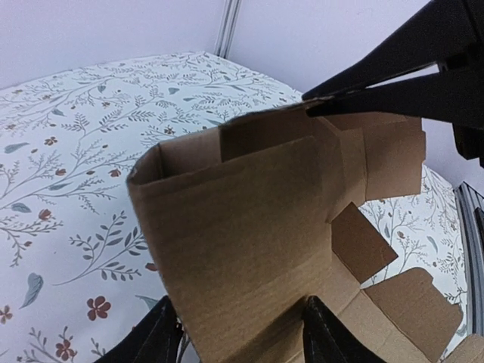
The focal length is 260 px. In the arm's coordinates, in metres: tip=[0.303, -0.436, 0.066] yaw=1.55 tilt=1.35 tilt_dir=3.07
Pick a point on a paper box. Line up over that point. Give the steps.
Paper box: at (254, 227)
Where the gripper would land: (240, 310)
Error right in the image ≈ -0.007 m (as if seen from straight overhead; perspective puts the point's pixel right of the landing spot)
Error up in the image ≈ 0.007 m
Image right, in the arm's axes = (cos(yaw), sin(yaw)) = (cos(1.55), sin(1.55)) = (0.021, 1.000)
Image up, in the arm's axes = (-sin(yaw), cos(yaw)) = (-1.000, 0.021)
Move = error right · image right + error up · image up = -0.007 · (0.021, 1.000) + 0.007 · (-1.000, 0.021) = (-0.007, -0.007) m
New position = tip + move = (0.303, -0.436) + (-0.007, -0.007) = (0.296, -0.443) m
Distance to move = √((-0.007)² + (-0.007)²) = 0.010 m
Lined up before moving (within 0.02 m)? 0.010 < 0.02, so yes
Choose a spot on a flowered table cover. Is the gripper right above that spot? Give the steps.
Flowered table cover: at (79, 281)
Where the gripper would land: (240, 310)
Error right in the image ≈ -0.094 m
Error up in the image ≈ 0.026 m
Image right, in the arm's axes = (cos(yaw), sin(yaw)) = (cos(1.55), sin(1.55)) = (0.021, 1.000)
Image up, in the arm's axes = (-sin(yaw), cos(yaw)) = (-1.000, 0.021)
Move = error right · image right + error up · image up = -0.094 · (0.021, 1.000) + 0.026 · (-1.000, 0.021) = (-0.028, -0.093) m
New position = tip + move = (0.303, -0.436) + (-0.028, -0.093) = (0.275, -0.529) m
Distance to move = √((-0.028)² + (-0.093)²) = 0.097 m
Lined up (within 0.02 m)? 0.097 ≥ 0.02, so no
